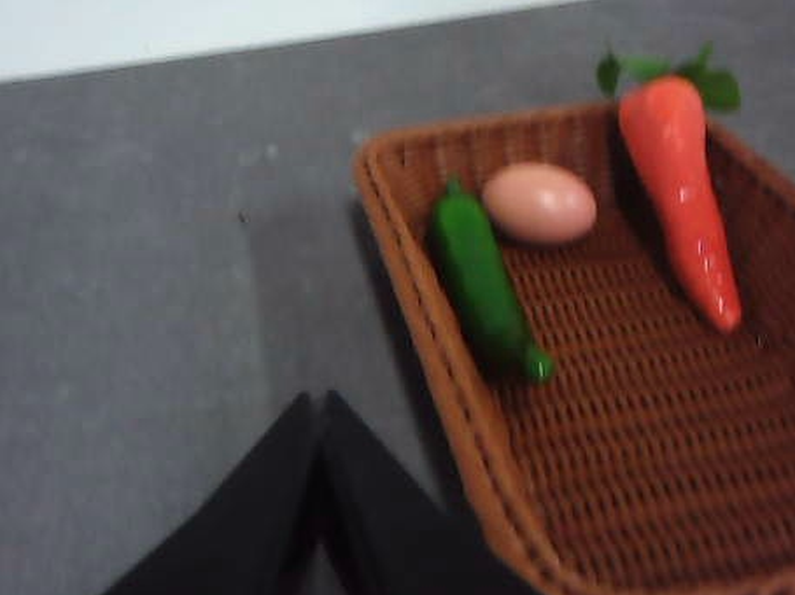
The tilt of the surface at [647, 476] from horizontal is 0 degrees.
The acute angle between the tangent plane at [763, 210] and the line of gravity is 31 degrees.
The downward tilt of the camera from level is 40 degrees.
